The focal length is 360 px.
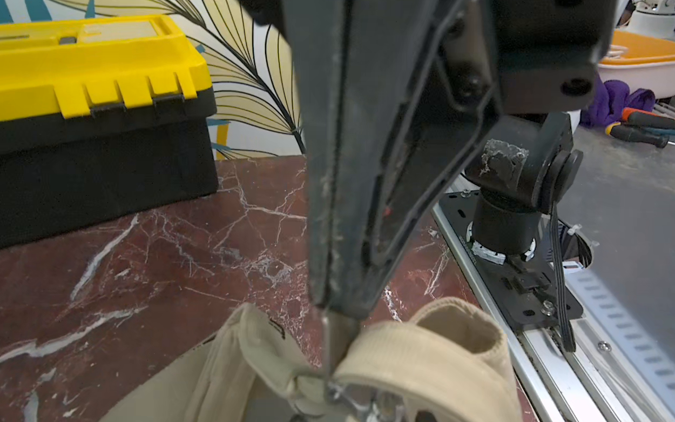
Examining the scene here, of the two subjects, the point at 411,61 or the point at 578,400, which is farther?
the point at 578,400

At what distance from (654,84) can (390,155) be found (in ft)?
2.686

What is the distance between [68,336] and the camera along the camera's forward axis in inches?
12.79

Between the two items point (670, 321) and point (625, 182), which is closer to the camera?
point (670, 321)

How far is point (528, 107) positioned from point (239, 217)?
386 millimetres

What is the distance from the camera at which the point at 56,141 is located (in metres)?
0.372

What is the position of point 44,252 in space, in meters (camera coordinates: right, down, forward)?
(-0.315, 0.043, 0.412)

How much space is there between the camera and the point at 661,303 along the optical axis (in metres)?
0.325

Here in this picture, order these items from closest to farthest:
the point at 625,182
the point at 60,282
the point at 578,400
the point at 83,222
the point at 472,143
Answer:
the point at 472,143 < the point at 578,400 < the point at 60,282 < the point at 83,222 < the point at 625,182

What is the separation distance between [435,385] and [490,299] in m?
0.294

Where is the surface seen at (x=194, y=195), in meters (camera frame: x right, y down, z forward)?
(-0.184, -0.018, 0.485)

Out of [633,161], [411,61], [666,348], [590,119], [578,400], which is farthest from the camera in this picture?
[590,119]

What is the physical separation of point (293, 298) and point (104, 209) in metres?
0.257

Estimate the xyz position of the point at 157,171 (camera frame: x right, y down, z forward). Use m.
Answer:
(-0.210, -0.043, 0.445)

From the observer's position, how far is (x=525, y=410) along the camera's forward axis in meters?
0.258

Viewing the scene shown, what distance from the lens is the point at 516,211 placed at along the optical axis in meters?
0.331

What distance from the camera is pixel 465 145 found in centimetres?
11.0

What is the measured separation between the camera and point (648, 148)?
0.561m

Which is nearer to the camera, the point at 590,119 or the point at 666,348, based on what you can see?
the point at 666,348

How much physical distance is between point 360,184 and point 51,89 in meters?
0.396

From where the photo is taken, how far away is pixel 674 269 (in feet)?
1.168

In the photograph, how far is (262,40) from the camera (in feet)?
1.789

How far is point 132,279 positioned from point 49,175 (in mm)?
133
